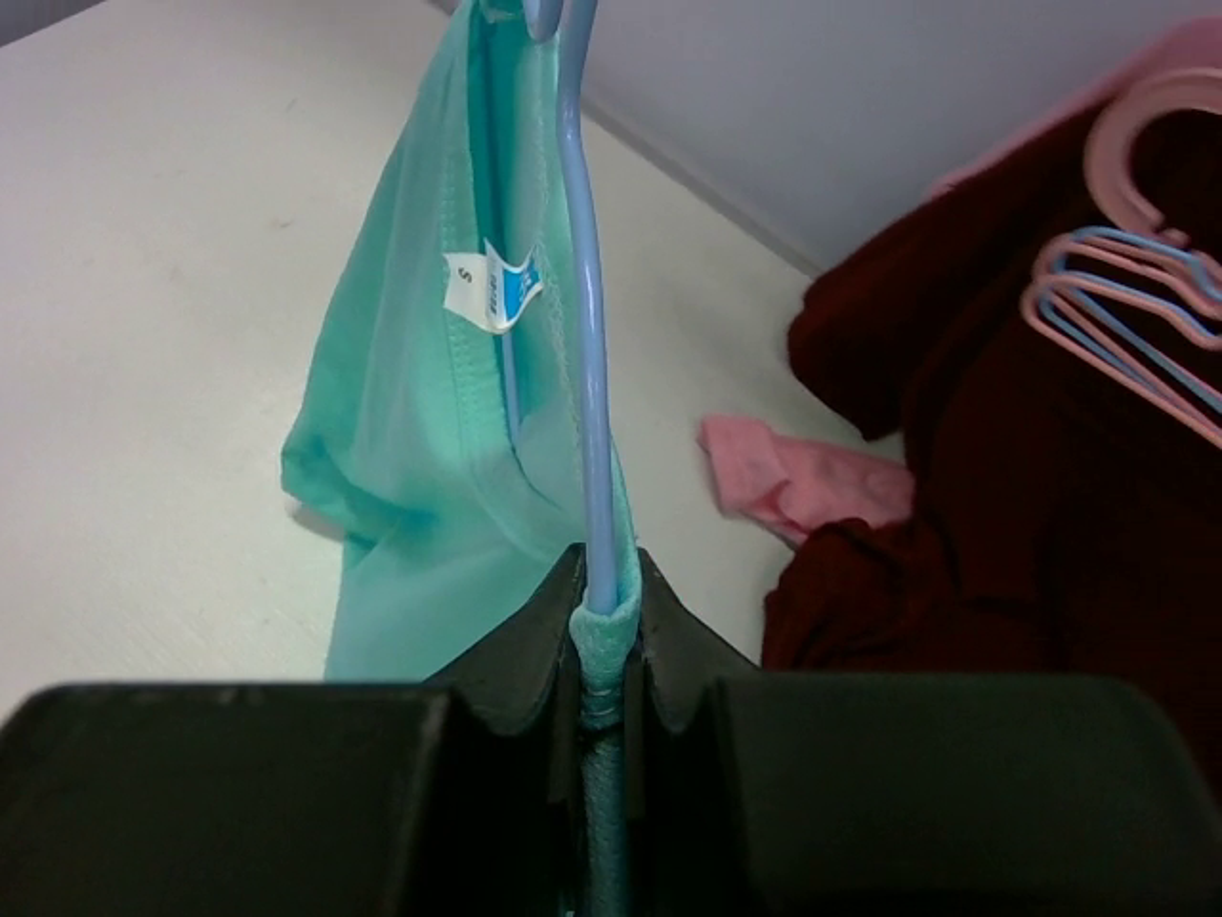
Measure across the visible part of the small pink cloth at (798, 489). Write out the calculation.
True size ~ 14.7 cm
Opposite edges: (711, 462), (897, 520)
Size in pixels = sqrt((897 - 711)**2 + (520 - 462)**2) = 195 px
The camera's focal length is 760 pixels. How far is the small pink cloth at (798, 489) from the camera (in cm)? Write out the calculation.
Distance = focal length * true size / size in pixels = 760 * 14.7 / 195 = 57.3 cm
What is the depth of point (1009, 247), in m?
0.436
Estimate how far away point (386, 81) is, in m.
0.680
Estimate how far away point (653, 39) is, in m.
0.640
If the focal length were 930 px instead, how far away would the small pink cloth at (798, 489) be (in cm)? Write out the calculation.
Distance = focal length * true size / size in pixels = 930 * 14.7 / 195 = 70.1 cm
